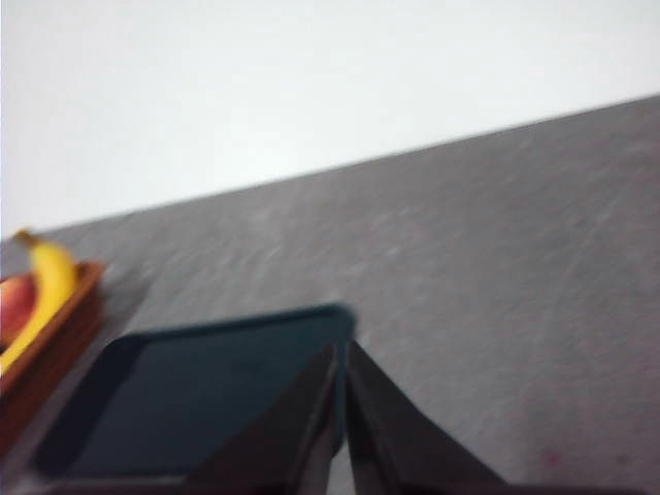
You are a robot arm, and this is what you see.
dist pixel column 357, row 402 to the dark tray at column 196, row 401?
340mm
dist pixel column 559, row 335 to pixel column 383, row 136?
457mm
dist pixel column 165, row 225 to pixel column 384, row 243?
399mm
